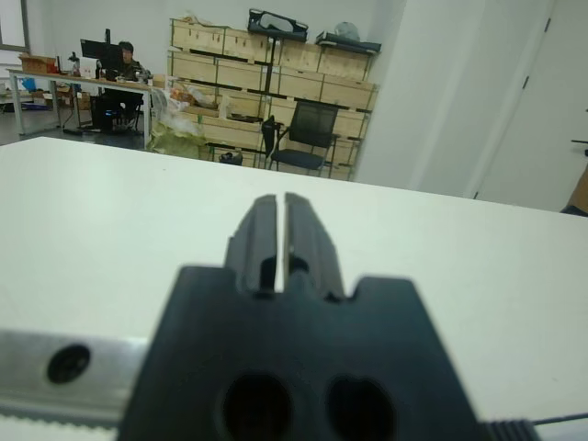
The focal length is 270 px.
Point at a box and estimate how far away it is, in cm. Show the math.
Position in the image: (33, 64)
Endpoints: (22, 63), (54, 63)
Apparent size = 54 - 22 = 32 px
True size ~ 30.9 cm
Depth = focal length * true size / apparent size = 270 * 30.9 / 32 = 260.7 cm
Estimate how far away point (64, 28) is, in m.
2.978
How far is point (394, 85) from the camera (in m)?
2.415
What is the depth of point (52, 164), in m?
0.433
